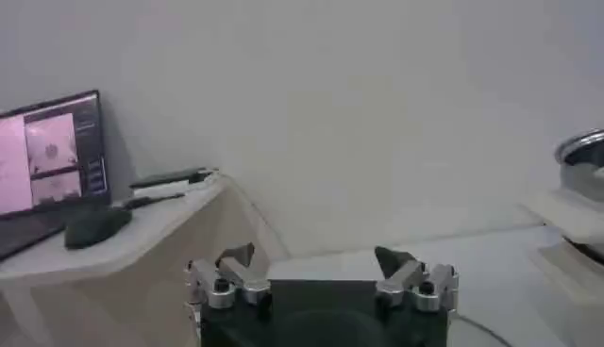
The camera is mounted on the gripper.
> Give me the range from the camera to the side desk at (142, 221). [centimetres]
49.0 centimetres
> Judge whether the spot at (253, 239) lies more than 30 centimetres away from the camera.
yes
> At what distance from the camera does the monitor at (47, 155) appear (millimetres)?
708 millimetres
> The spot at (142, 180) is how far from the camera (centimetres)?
71.9 centimetres
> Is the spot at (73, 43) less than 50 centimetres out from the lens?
no
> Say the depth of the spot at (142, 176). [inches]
29.1 inches
